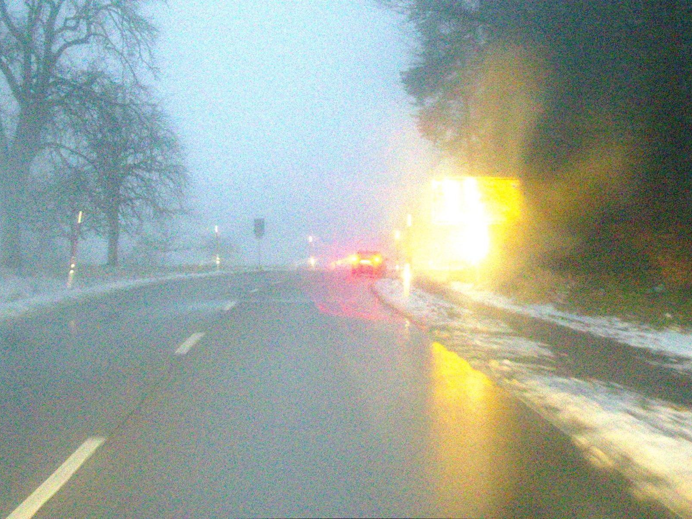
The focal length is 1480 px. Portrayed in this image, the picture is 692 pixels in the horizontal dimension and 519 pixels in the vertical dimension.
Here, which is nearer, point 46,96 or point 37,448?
point 37,448

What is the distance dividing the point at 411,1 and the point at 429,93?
895cm

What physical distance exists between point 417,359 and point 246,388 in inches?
1592

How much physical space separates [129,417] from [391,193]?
42795mm

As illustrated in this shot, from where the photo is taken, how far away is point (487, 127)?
5452 centimetres

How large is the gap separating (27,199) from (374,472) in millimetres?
46387

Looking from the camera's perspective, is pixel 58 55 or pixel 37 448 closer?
pixel 37 448

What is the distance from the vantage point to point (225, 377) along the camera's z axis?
1570 centimetres

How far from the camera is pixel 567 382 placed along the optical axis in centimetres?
1599

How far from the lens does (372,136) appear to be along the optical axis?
5478 cm

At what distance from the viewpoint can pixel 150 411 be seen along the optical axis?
41.6 feet

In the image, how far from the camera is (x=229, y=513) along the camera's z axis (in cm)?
816

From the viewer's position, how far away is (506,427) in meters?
54.5

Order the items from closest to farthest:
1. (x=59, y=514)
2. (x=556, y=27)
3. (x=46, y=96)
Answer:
(x=59, y=514)
(x=556, y=27)
(x=46, y=96)

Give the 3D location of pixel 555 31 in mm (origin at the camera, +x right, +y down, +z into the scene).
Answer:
(4173, -4521, 29529)

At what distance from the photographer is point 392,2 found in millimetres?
46556

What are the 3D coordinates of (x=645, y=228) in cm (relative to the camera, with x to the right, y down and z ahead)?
(580, -60, 2864)

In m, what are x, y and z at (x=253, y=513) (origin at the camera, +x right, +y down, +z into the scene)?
(-0.51, 1.39, 8.16)

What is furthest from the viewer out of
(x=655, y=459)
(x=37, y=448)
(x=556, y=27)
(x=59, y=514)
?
(x=556, y=27)

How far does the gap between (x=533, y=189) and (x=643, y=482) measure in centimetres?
4554

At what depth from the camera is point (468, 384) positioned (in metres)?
54.8

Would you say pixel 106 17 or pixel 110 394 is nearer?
pixel 110 394

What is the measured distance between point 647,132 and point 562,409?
1555 centimetres
